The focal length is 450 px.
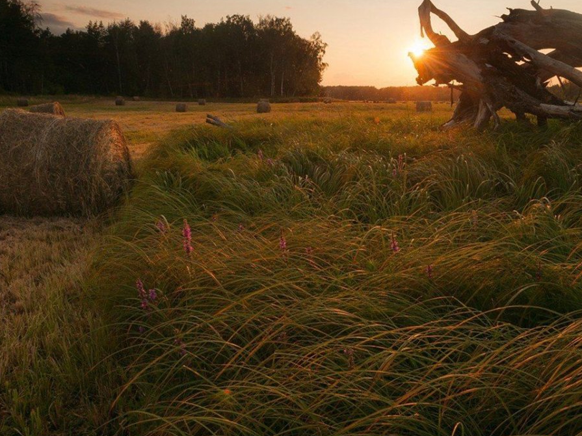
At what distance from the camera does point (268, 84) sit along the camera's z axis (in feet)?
210

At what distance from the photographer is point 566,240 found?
2.84m

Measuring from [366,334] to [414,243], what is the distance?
3.73 ft

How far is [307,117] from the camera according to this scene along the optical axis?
13332mm

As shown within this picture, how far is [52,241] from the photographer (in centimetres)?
497

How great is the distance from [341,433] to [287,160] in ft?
14.9

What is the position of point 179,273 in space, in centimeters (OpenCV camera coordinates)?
(-66, 33, 275)

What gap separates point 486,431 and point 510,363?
0.83 feet

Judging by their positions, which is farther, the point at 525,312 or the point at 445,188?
the point at 445,188

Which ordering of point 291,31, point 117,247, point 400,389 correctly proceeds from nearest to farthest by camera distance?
point 400,389, point 117,247, point 291,31

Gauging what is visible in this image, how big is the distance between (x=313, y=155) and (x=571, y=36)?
5703mm

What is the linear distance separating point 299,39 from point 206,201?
63360 millimetres

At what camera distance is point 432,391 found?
1.66m

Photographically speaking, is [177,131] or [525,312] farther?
[177,131]

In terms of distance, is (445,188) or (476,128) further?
(476,128)

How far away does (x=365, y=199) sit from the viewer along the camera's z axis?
432 cm

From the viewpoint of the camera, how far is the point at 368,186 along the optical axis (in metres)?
4.37

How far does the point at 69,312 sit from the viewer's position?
3.20 meters

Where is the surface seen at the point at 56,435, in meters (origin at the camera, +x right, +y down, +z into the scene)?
(-1.05, 0.97, 2.14)

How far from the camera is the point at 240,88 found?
209ft

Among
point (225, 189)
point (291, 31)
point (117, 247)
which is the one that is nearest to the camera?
point (117, 247)

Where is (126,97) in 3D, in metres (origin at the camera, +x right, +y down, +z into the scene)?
(-20.17, -14.86, 56.98)

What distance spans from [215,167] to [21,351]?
3.25m
